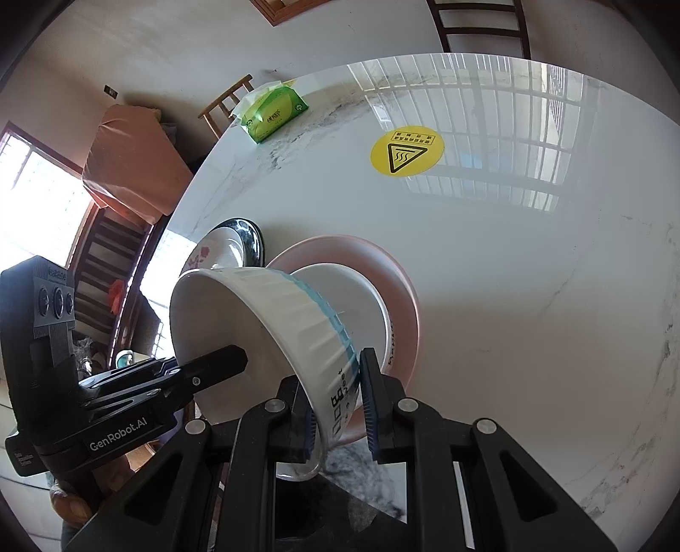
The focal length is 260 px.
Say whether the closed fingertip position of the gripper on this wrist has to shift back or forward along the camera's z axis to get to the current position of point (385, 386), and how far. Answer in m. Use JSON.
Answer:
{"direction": "back", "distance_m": 0.040}

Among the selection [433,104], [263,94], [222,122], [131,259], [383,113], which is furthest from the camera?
[131,259]

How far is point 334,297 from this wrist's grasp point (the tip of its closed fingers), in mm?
56

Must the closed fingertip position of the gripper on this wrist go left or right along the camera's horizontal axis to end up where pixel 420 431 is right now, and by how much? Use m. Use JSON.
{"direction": "right", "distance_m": 0.022}

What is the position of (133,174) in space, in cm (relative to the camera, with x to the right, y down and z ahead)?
(-161.2, -90.7, 143.0)

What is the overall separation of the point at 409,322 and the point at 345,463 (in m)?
0.154

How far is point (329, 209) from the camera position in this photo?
1.000 feet

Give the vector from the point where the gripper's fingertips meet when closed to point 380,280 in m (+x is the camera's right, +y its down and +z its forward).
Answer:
(0.025, -0.042, 0.039)

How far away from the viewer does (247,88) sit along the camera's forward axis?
103.7 centimetres

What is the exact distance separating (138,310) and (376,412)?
2.480 meters

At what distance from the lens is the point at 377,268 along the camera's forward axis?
0.170 m

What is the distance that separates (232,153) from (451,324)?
57.4 centimetres

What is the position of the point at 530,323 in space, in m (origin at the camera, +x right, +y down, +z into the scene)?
(0.154, 0.027, 0.169)

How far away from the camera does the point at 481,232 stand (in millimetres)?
211

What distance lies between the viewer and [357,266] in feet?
0.583

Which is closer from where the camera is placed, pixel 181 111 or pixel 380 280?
pixel 380 280

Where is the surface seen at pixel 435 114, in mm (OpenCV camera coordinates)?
(131, -239, 279)

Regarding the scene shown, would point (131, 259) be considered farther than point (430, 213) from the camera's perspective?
Yes

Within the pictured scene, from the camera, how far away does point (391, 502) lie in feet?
0.558

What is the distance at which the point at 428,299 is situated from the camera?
21.7 cm

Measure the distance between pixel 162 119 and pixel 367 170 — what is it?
2418 mm

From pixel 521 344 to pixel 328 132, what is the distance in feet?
1.273

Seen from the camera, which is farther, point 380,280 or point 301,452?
point 380,280

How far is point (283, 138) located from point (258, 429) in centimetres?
48.8

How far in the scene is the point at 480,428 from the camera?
0.210 ft

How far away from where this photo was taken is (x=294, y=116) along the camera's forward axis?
432 millimetres

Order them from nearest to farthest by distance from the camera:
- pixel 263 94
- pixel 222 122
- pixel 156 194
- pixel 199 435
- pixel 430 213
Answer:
1. pixel 199 435
2. pixel 430 213
3. pixel 263 94
4. pixel 222 122
5. pixel 156 194
